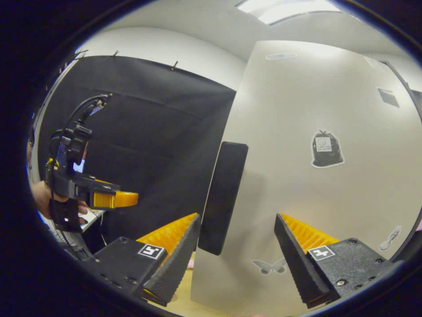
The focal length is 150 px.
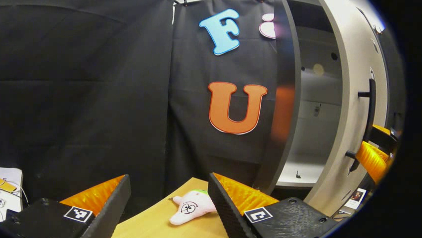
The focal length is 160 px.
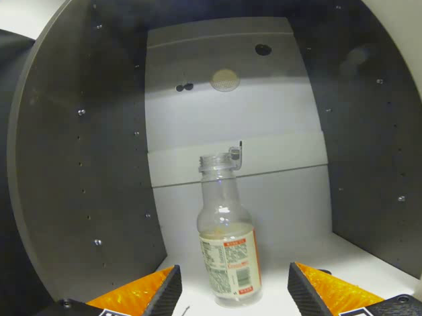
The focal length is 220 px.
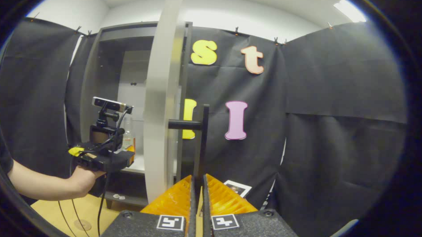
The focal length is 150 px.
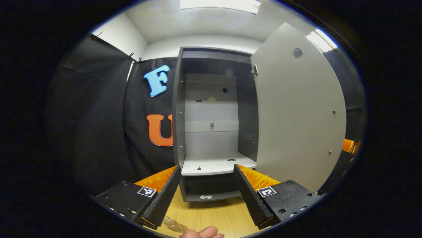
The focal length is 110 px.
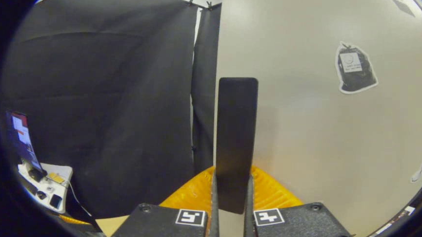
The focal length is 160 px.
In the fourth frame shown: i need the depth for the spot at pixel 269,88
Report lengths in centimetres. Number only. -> 82.5
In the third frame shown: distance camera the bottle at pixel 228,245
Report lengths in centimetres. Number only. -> 17.5
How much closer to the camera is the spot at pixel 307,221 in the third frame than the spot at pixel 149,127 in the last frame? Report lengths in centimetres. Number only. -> 43.6
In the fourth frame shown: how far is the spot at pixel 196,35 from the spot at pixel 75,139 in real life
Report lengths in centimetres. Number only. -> 123.3
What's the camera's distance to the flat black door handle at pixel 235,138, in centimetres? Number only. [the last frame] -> 11.5
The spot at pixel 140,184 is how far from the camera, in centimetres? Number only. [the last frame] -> 74.4
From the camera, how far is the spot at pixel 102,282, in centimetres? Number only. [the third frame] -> 16.9
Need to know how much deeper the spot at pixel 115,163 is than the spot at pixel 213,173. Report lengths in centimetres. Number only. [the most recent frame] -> 59.7
